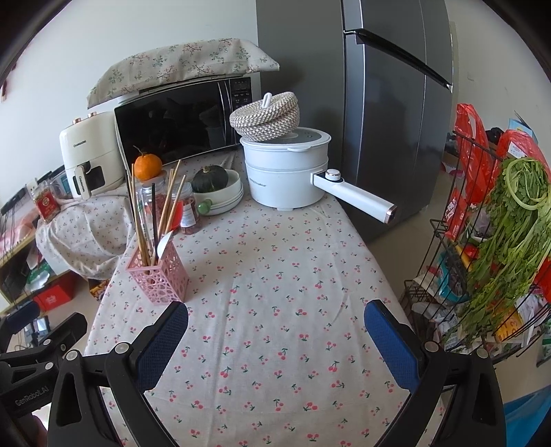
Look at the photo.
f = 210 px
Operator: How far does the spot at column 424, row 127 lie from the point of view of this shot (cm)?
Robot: 64.3 cm
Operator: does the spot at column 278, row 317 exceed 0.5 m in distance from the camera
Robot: no
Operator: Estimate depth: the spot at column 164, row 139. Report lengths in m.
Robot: 0.534 m
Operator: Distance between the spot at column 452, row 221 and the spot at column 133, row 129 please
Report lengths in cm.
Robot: 81.7 cm
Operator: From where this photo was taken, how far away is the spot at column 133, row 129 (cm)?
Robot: 45.6 cm
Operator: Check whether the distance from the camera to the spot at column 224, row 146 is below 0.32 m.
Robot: no
